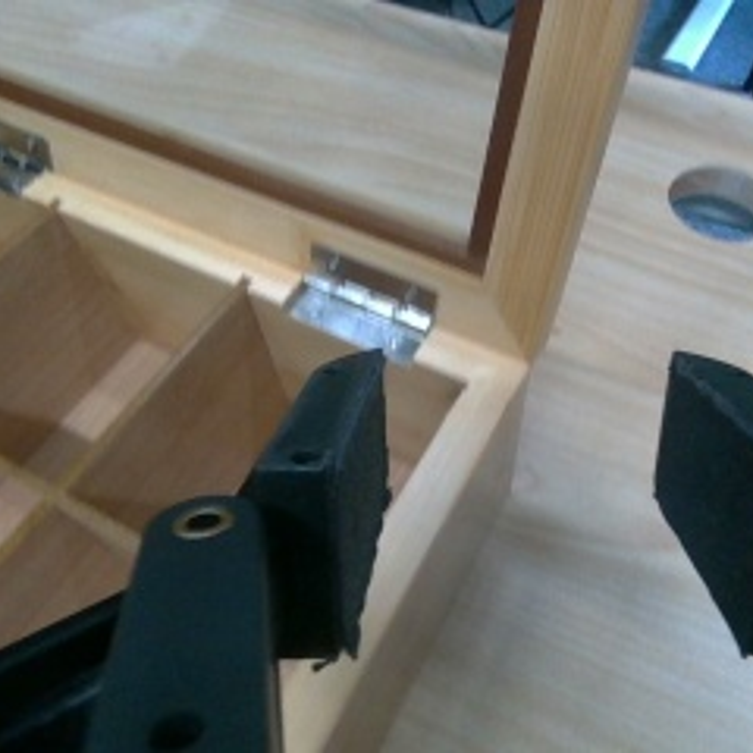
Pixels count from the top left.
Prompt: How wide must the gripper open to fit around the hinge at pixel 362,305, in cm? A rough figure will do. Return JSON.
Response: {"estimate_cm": 2}

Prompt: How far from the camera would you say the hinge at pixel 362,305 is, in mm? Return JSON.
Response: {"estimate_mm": 180}

